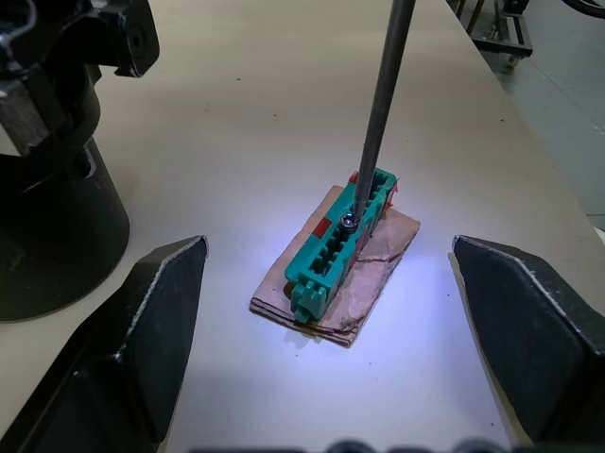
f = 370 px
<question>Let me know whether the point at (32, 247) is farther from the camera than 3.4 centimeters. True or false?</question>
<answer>True</answer>
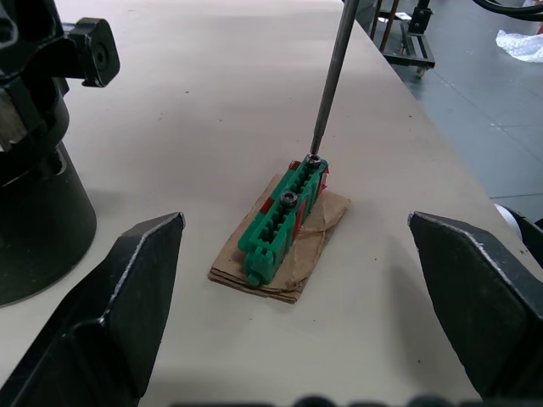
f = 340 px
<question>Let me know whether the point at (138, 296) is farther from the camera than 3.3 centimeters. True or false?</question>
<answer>True</answer>
